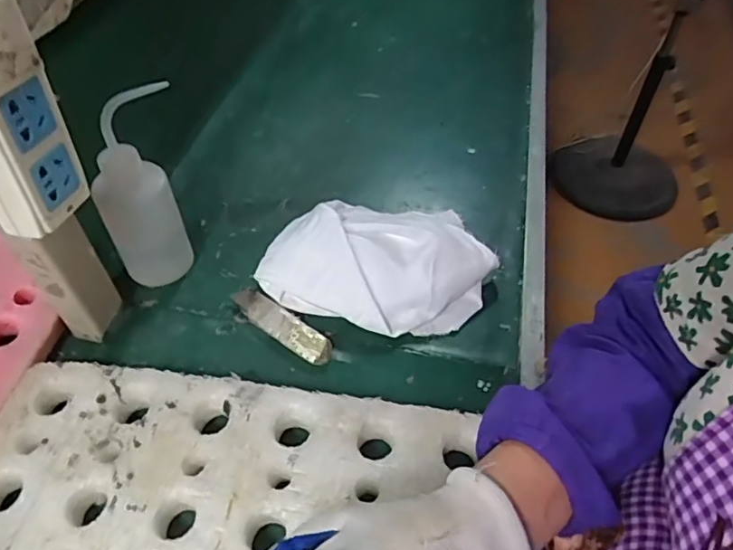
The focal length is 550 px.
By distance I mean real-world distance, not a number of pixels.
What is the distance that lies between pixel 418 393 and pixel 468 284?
0.374 feet

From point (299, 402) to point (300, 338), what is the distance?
7.4 cm

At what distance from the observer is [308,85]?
763 millimetres

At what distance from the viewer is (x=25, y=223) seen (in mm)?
344

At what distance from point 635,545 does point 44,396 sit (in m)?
0.428

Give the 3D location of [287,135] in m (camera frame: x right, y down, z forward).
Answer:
(-0.099, -0.176, 0.692)

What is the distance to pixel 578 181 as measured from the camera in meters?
1.736

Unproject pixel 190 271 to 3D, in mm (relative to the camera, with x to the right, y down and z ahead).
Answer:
(-170, -3, 539)

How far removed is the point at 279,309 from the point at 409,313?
0.118m

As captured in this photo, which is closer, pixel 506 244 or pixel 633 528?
pixel 633 528

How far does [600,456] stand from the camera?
0.313 m

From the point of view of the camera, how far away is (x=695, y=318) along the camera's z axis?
1.044 feet

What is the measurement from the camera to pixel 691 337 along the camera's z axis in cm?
32.2

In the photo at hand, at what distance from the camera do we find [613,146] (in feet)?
6.003

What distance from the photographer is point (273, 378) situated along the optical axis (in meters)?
0.469

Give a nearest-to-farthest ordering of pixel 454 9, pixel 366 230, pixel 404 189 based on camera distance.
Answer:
1. pixel 366 230
2. pixel 404 189
3. pixel 454 9

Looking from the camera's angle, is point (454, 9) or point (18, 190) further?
point (454, 9)

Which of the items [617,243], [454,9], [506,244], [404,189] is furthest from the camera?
[617,243]

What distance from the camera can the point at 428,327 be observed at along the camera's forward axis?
49.7 cm

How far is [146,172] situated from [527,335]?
1.179 feet

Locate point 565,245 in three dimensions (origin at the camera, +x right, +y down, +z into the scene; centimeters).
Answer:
(60.7, -9.0, 166.3)

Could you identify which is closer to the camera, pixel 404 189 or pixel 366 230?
pixel 366 230

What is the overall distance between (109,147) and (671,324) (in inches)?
16.78
